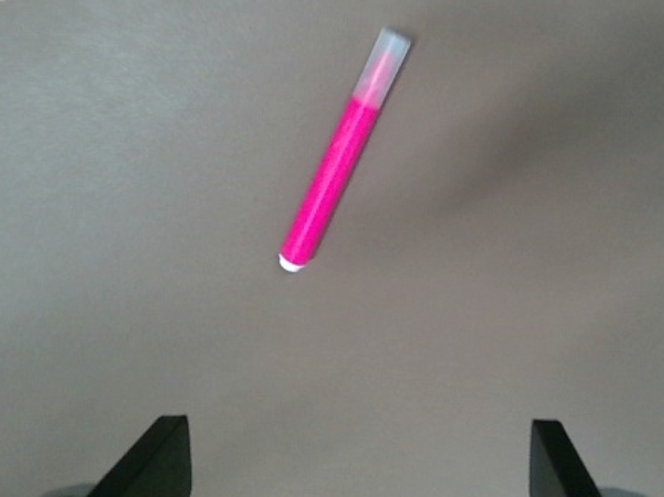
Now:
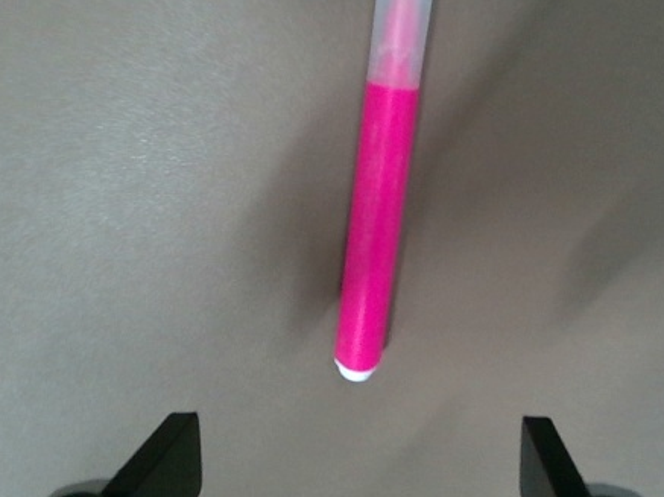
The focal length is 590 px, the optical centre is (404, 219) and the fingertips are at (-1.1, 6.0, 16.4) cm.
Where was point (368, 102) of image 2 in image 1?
[348, 107]
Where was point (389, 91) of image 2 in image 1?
[362, 105]
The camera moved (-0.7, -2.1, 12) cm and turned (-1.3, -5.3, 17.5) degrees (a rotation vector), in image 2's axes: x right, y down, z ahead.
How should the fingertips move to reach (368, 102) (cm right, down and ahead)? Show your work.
Same point in image 1: (348, 107)
Lens distortion: small
Corrected for the turn = (348, 107) rotated by (1.3, 5.3, -17.5) degrees = (369, 108)
Disparity in y = 108 - 102 = 6 px, too small to triangulate
Depth by eye ≈ 16.9 cm
Right of the camera = (x - centre x) × depth / focal length = (368 - 404) × 16.9 / 590 = -1.0 cm
Down from the camera = (y - centre y) × depth / focal length = (102 - 219) × 16.9 / 590 = -3.4 cm
From the fingertips = (right, down, depth) - fingertips = (-1.0, -3.4, 16.9) - (-1.1, 6.0, 16.4) = (0.1, -9.4, 0.5) cm
Is that point where the fingertips would close? no
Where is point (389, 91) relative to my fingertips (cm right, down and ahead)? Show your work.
Same point in image 1: (362, 105)
Lens distortion: small, but the point shifts too little to triangulate reliably
Depth by eye ≈ 16.5 cm
Right of the camera = (x - centre x) × depth / focal length = (389 - 404) × 16.5 / 590 = -0.4 cm
Down from the camera = (y - centre y) × depth / focal length = (91 - 219) × 16.5 / 590 = -3.6 cm
From the fingertips = (right, down, depth) - fingertips = (-0.4, -3.6, 16.5) - (-1.1, 6.0, 16.4) = (0.7, -9.6, 0.1) cm
Is that point where the fingertips would close? no
